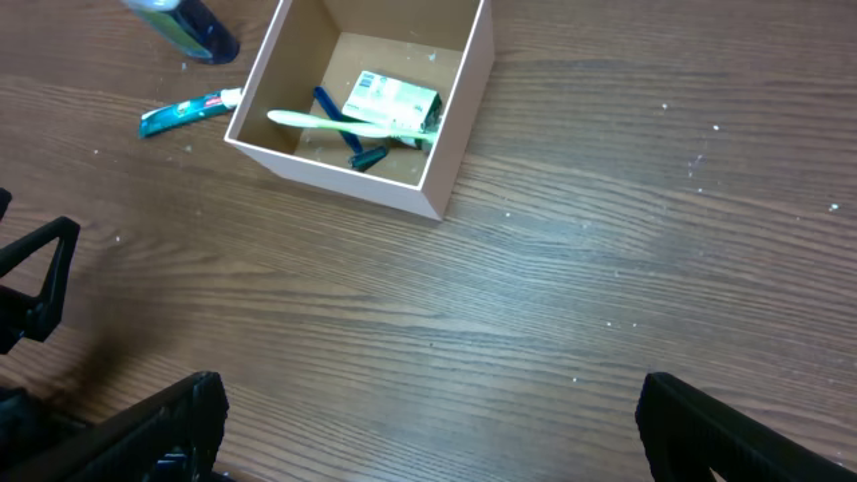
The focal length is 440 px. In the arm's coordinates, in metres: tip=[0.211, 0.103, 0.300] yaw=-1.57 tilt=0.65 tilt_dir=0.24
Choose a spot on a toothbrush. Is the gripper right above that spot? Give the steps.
Toothbrush: pixel (287, 118)
Going straight down, the gripper lands at: (487, 344)
Gap right in the image: about -0.183 m
Gap up in the image: about 0.210 m
Image right, in the arm's axes = (cos(yaw), sin(yaw)) = (cos(-1.57), sin(-1.57)) = (0.001, -1.000)
Image up, in the arm's axes = (-sin(yaw), cos(yaw)) = (1.000, 0.001)
Move = gap right * image right + gap up * image up = -0.183 * (0.001, -1.000) + 0.210 * (1.000, 0.001) = (0.210, 0.183) m
Target = tip + move = (0.211, 0.103) + (0.210, 0.183) = (0.421, 0.286) m
Length of the move = sqrt(0.210^2 + 0.183^2) = 0.279 m
Lined up (within 0.02 m)? 0.279 >= 0.02, so no
